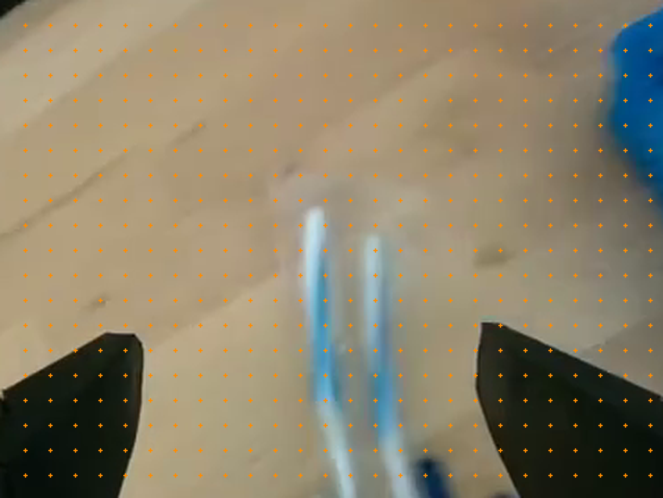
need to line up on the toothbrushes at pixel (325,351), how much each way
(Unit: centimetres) Shift it 2.1 cm to the right and 7.8 cm down.
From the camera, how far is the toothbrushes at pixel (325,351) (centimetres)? I'd say 25.8 cm.
